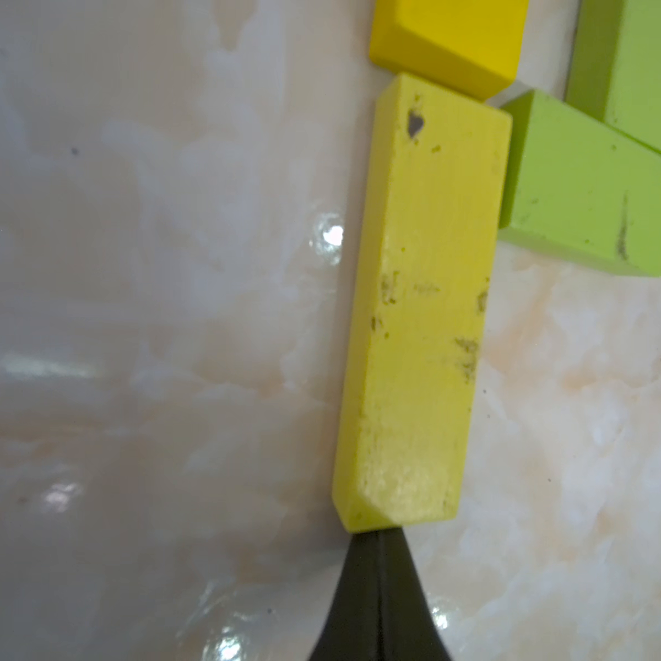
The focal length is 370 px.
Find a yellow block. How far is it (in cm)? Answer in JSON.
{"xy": [452, 42], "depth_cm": 7.4}
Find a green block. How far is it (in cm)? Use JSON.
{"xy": [635, 37], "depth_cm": 9.3}
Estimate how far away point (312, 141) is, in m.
0.080
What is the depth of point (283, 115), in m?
0.077
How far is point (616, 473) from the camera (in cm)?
13.6
